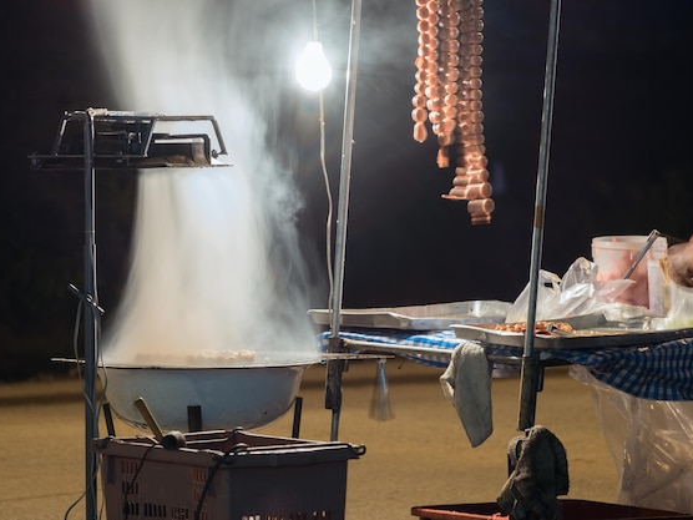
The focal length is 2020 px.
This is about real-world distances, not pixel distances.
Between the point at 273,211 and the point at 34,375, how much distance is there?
1341cm

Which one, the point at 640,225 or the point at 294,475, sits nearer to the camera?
the point at 294,475

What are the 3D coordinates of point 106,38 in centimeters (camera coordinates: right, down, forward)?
(-105, -97, 887)

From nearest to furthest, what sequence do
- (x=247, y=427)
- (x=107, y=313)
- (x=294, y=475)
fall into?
(x=294, y=475)
(x=247, y=427)
(x=107, y=313)

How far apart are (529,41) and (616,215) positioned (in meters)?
3.62

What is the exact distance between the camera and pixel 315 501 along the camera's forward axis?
6330 millimetres

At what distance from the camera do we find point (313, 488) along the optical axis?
631cm

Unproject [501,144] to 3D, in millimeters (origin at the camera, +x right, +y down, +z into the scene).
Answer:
(2138, -1597, 27856)

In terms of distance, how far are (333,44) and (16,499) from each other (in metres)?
12.7

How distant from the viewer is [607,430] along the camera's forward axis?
949 cm

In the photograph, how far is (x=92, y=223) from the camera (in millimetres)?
7244

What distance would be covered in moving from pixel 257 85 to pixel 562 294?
3.03 meters

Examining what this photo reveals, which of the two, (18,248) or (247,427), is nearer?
(247,427)

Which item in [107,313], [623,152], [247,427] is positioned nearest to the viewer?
[247,427]

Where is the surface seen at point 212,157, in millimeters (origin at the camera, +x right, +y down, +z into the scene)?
(-498, -380, 7506)

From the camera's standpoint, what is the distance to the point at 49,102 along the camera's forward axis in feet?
88.3

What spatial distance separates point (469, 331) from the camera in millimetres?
7312

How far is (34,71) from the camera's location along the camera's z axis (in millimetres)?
26859

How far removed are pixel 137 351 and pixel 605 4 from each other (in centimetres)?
2316

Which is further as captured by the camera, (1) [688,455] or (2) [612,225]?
(2) [612,225]

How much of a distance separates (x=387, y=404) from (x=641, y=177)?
77.2ft

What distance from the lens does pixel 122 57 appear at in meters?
8.67

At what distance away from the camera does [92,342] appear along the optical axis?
23.5ft
